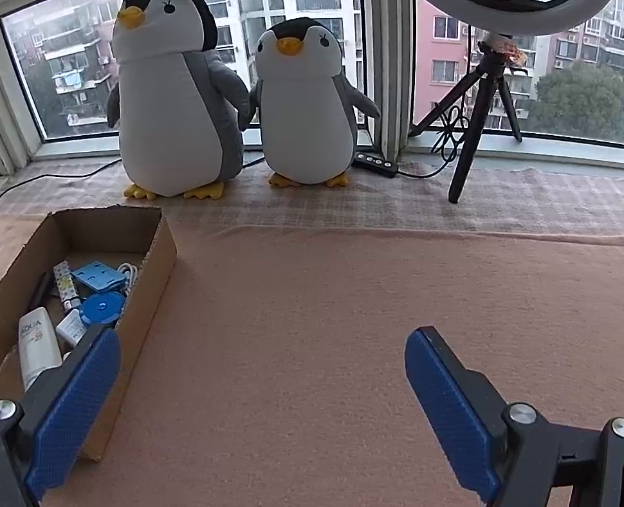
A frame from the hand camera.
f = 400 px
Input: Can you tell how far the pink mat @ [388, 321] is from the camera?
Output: 14.4 inches
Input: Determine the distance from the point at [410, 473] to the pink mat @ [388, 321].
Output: 5.7 inches
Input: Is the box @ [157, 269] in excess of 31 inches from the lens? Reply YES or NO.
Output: NO
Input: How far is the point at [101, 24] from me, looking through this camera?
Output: 19.3 inches
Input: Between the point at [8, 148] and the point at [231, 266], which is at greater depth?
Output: the point at [8, 148]
